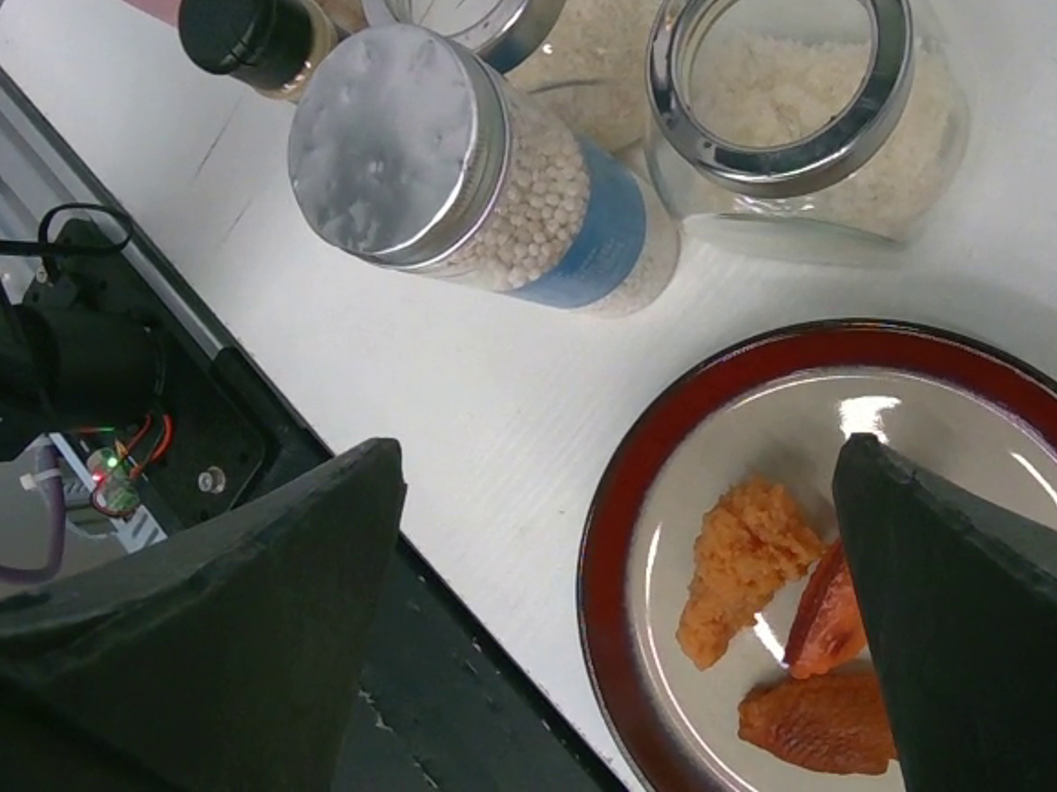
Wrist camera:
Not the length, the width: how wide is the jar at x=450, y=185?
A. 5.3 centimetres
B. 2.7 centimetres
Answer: A. 5.3 centimetres
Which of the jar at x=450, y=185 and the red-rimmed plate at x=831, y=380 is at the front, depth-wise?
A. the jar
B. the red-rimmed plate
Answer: A. the jar
